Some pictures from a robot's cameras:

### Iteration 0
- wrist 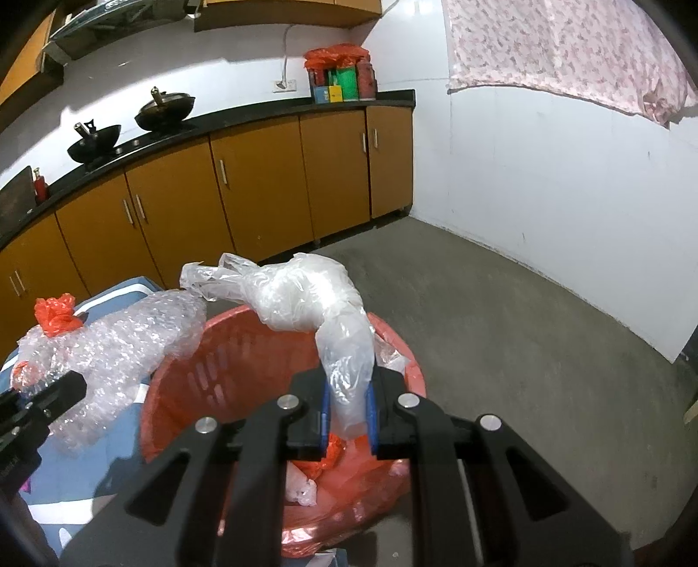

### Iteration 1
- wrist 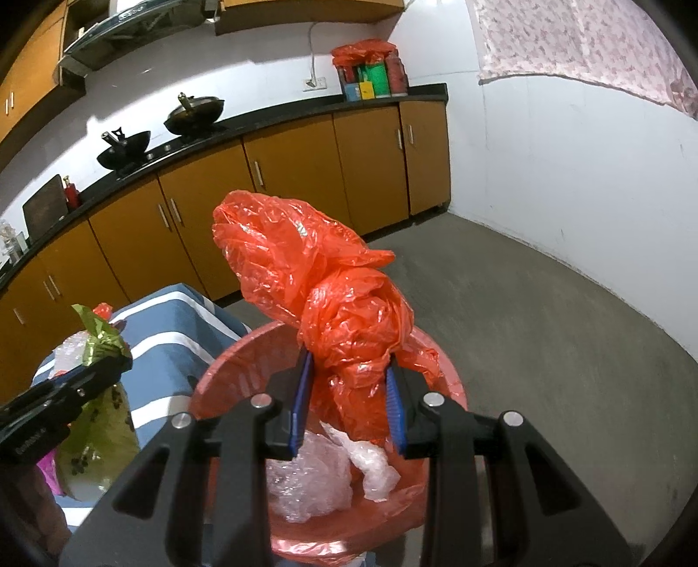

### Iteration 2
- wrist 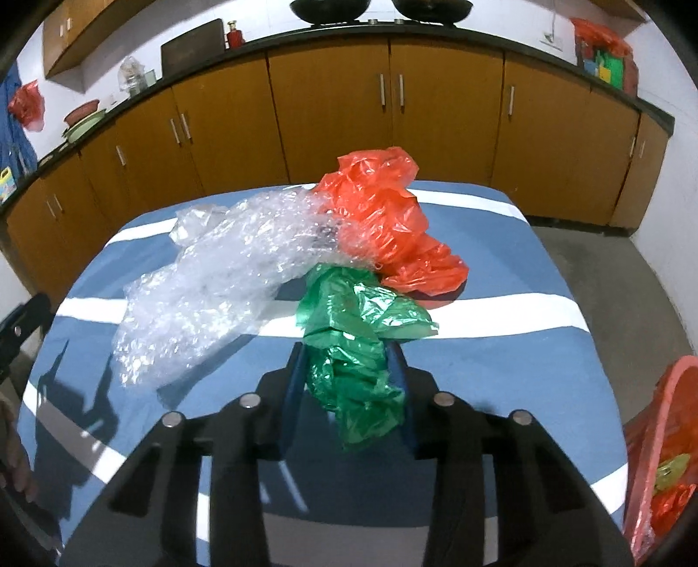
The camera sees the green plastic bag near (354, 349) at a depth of 4.4 in.
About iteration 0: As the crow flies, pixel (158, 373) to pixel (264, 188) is 40.6 in.
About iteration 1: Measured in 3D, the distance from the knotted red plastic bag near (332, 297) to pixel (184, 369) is 11.9 in.
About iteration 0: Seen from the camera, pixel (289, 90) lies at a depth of 54.0 in.
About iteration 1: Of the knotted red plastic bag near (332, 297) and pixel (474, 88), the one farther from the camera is pixel (474, 88).
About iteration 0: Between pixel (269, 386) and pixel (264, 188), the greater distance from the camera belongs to pixel (264, 188).
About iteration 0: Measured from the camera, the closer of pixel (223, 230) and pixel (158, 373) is pixel (158, 373).
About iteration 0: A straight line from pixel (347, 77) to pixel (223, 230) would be 47.8 in long.
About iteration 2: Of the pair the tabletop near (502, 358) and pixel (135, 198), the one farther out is pixel (135, 198).
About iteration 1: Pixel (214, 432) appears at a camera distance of 2.5 in.
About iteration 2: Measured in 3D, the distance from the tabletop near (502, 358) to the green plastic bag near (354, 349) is 3.5 in.
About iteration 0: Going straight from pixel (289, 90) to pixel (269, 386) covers 69.2 in.
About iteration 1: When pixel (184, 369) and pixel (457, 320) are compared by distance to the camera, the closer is pixel (184, 369).
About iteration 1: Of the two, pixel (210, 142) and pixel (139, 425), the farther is pixel (210, 142).
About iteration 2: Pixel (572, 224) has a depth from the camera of 37.3 in.
